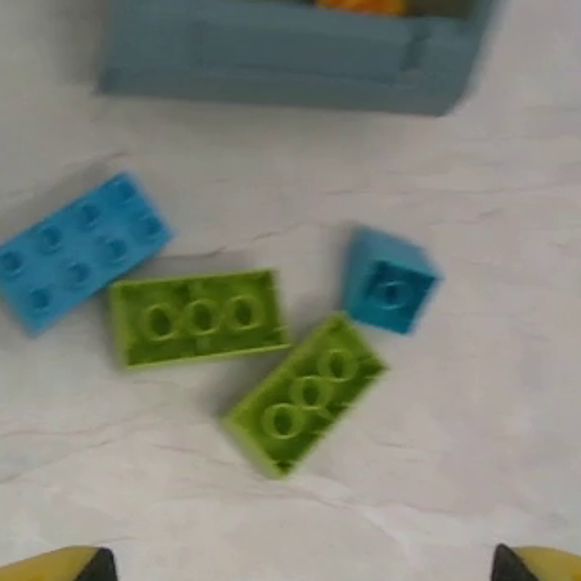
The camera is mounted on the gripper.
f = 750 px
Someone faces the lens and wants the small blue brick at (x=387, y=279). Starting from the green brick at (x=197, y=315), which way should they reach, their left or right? Left
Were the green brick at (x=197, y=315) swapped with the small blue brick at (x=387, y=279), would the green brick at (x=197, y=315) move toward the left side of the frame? No
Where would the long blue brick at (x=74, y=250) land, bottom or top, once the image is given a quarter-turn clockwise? Top
